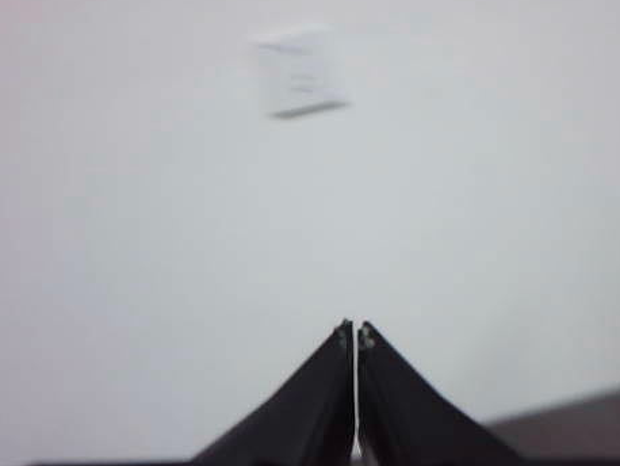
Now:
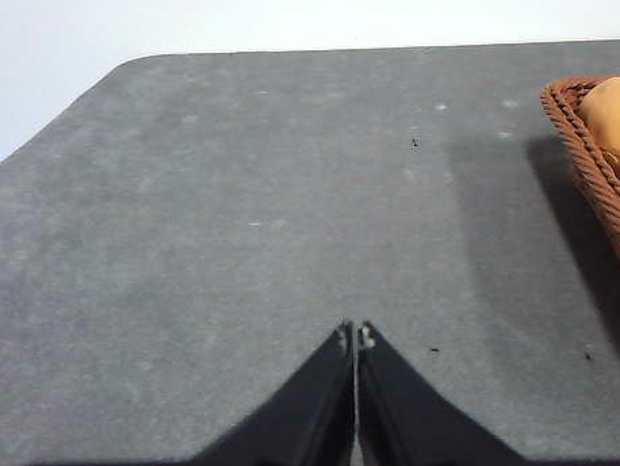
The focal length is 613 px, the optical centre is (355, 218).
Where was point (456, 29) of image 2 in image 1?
hidden
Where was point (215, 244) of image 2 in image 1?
out of view
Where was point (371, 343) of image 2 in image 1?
on the gripper
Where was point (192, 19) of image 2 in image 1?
out of view
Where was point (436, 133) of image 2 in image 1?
out of view
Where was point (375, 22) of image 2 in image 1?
hidden
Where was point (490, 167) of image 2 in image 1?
out of view
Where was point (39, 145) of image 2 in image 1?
out of view
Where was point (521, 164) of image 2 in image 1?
out of view
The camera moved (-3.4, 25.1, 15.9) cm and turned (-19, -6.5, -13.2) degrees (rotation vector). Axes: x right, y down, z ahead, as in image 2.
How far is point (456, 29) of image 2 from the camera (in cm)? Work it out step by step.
Same point in image 1: hidden, so can't triangulate
Estimated depth ~ 72.2 cm
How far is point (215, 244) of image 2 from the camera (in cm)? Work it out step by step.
Same point in image 1: out of view, so can't triangulate
Estimated depth ~ 38.4 cm
